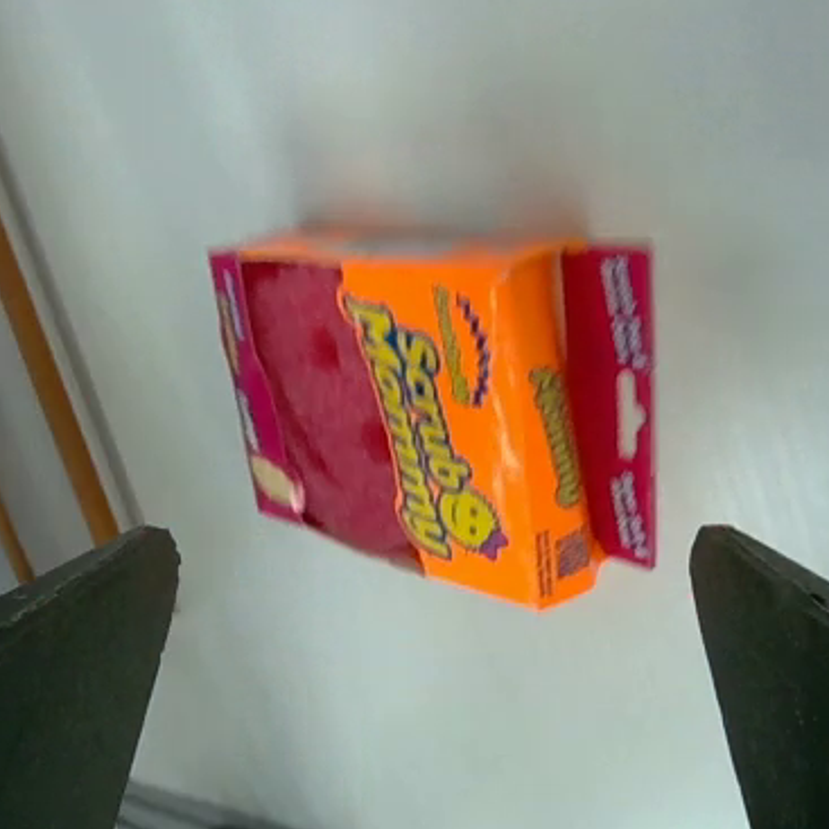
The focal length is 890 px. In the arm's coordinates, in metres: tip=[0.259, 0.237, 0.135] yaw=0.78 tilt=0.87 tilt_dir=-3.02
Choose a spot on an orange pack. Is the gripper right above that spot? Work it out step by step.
Orange pack: pixel (464, 324)
Where the gripper would land: (749, 373)
Gap right in the picture ≈ -0.064 m
Gap up in the picture ≈ 0.009 m
Picture right, in the arm's axes = (cos(yaw), sin(yaw)) = (cos(0.78), sin(0.78)) = (0.711, 0.703)
Picture up, in the arm's axes = (-sin(yaw), cos(yaw)) = (-0.703, 0.711)
Move = gap right × picture right + gap up × picture up = -0.064 × (0.711, 0.703) + 0.009 × (-0.703, 0.711) = (-0.052, -0.039) m
Goal = tip + move = (0.259, 0.237) + (-0.052, -0.039) = (0.207, 0.198) m
Distance to move = √((-0.052)² + (-0.039)²) = 0.065 m
Lined up (within 0.02 m)? 0.065 ≥ 0.02, so no
